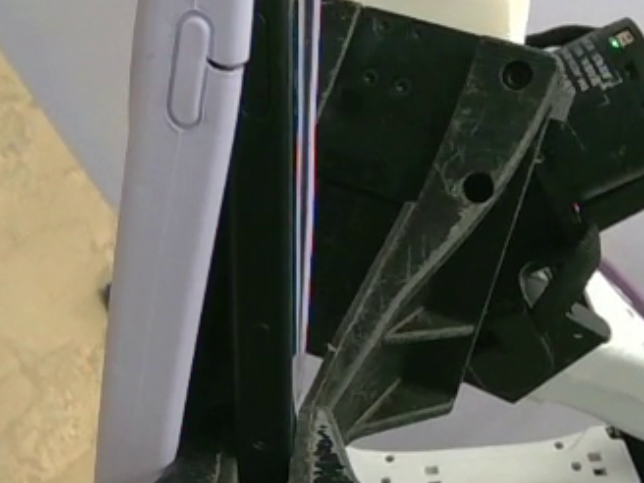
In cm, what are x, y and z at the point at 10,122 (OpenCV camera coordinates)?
(-25.0, -9.5, 68.0)

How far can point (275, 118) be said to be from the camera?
0.10 metres

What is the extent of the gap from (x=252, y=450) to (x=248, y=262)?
0.03 m

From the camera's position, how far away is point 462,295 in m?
0.23

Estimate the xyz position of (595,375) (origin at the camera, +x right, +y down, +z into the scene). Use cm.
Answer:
(13.2, 6.5, 40.5)

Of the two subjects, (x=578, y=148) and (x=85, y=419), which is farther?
(x=85, y=419)

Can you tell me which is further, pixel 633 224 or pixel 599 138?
pixel 633 224

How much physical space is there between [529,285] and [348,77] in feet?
0.46

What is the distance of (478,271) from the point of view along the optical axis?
8.87 inches

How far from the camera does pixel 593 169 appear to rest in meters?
0.30

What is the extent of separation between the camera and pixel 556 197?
1.032 feet

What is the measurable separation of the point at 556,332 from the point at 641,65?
0.12 meters

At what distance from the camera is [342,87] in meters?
0.24

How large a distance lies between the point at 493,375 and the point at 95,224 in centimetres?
45.9

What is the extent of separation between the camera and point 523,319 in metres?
0.34

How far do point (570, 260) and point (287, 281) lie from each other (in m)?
0.25

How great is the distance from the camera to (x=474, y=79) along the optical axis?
0.23 meters

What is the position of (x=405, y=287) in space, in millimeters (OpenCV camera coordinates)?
(20, 11, 205)

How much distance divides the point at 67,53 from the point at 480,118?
1.937 feet

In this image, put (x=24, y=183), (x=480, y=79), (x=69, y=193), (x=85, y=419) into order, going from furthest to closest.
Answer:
(x=69, y=193) → (x=24, y=183) → (x=85, y=419) → (x=480, y=79)

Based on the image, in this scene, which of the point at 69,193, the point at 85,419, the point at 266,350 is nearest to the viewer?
the point at 266,350

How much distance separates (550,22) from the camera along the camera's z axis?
0.68m

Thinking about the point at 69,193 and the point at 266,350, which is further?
the point at 69,193
